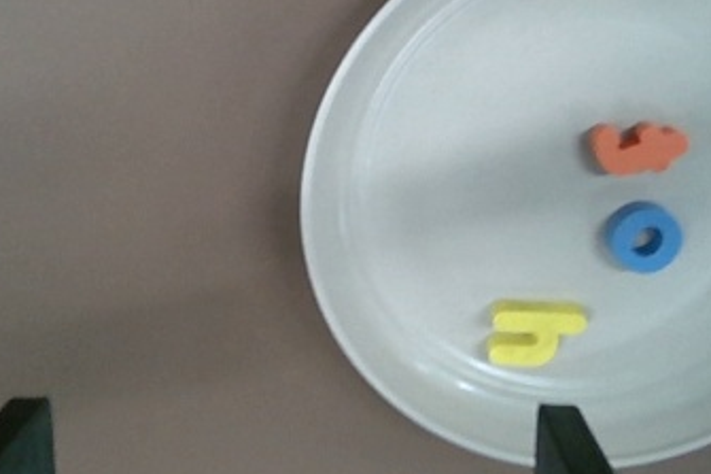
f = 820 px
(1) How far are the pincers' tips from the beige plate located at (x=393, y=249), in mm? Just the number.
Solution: 127
